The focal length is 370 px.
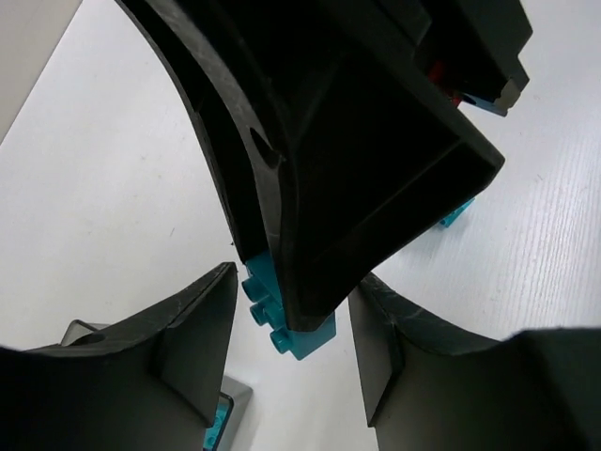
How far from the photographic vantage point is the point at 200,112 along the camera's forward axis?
0.102 meters

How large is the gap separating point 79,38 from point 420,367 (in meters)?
0.593

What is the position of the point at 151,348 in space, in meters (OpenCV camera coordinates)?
(-0.029, 0.022, 0.069)

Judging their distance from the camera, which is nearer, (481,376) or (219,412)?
(481,376)

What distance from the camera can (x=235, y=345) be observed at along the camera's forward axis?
13.64 inches

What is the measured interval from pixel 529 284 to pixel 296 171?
32.1 cm

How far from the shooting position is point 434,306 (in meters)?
0.327

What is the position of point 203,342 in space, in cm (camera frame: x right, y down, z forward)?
(-2.7, 3.0, 10.0)

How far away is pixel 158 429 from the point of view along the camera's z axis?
72mm

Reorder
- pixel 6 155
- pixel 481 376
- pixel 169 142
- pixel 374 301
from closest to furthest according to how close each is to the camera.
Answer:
pixel 481 376
pixel 374 301
pixel 169 142
pixel 6 155

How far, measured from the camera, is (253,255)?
143 mm

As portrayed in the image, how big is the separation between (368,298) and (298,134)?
2.11 inches

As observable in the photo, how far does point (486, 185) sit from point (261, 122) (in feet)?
0.212

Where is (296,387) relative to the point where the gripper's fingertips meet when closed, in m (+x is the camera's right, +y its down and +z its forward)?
(0.000, 0.124, 0.179)

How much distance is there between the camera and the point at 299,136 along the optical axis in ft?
0.225

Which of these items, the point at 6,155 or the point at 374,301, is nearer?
the point at 374,301

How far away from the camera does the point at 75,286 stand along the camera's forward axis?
0.388 metres

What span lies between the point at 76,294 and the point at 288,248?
38.2 centimetres

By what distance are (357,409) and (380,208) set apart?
27.3 centimetres

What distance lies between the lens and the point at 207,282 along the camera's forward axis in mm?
119

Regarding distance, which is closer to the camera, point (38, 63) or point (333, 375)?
point (333, 375)

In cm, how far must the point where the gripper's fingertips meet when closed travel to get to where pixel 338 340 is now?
20.5

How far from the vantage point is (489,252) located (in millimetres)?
331

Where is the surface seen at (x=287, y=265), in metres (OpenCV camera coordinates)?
(-0.004, 0.009, 0.098)

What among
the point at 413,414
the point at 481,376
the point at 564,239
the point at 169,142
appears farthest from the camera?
the point at 169,142

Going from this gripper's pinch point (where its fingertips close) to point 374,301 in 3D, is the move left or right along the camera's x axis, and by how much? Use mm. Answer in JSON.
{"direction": "right", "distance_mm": 25}

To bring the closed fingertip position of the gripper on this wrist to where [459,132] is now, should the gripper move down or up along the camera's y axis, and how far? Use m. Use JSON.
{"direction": "up", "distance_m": 0.038}
